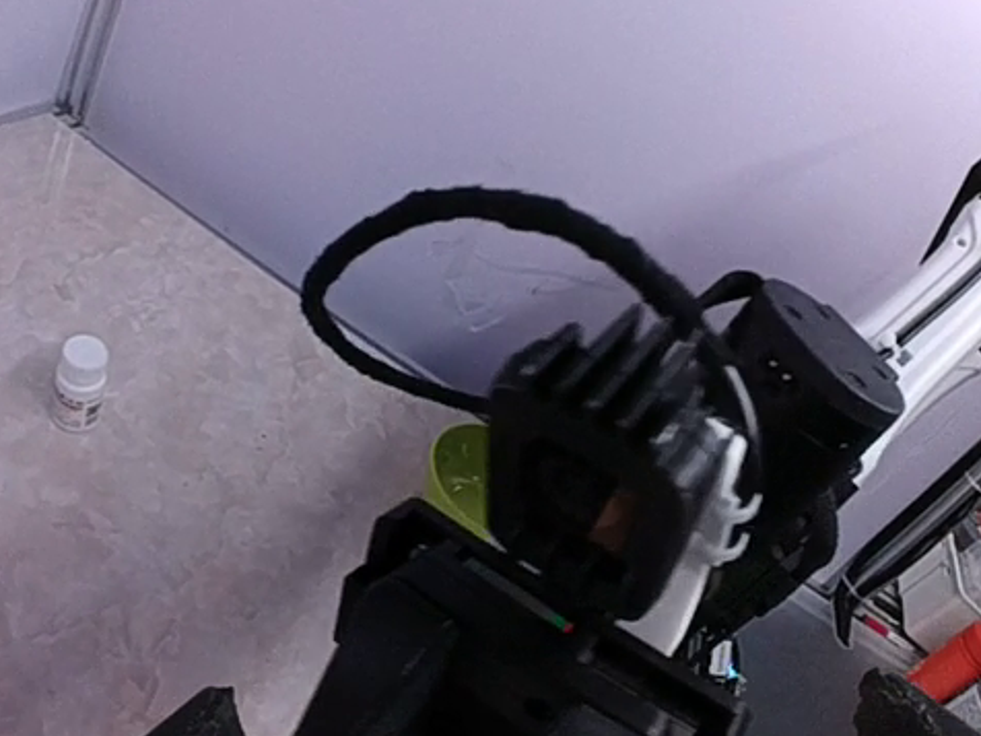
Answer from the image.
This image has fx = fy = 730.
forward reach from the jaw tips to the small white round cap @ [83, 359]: 279 mm
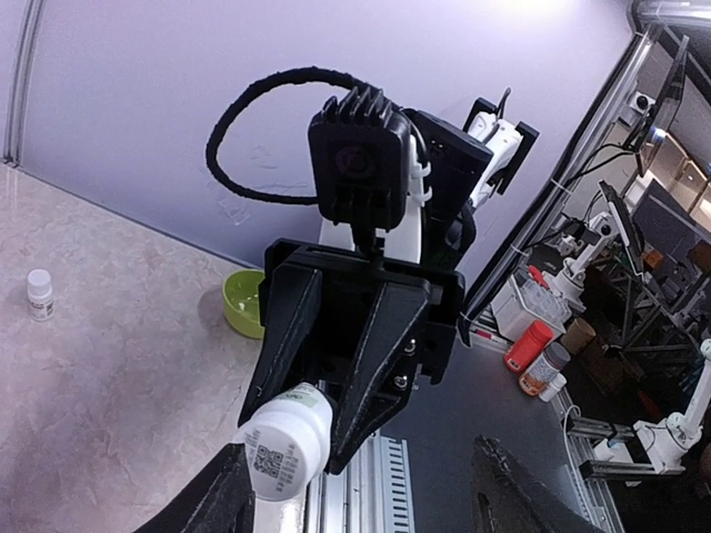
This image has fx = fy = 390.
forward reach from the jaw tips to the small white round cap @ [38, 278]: 244 mm
